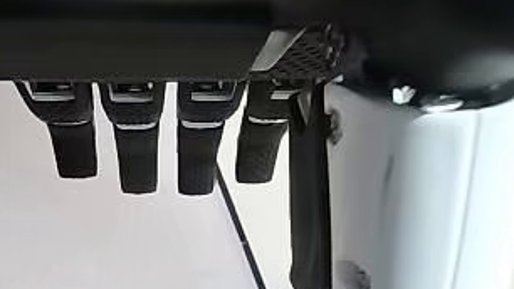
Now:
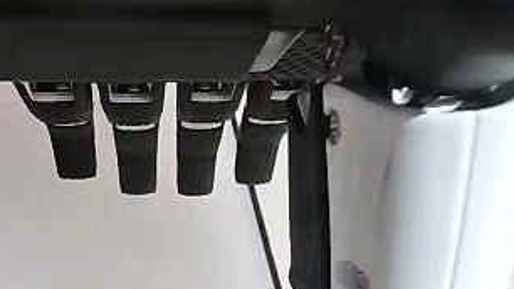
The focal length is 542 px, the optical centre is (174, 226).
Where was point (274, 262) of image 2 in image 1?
hidden
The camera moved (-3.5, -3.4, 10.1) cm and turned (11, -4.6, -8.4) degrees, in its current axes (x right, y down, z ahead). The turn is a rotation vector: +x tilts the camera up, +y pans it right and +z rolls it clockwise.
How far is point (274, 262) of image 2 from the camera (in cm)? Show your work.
Same point in image 1: hidden, so can't triangulate
Estimated depth ≈ 149.2 cm
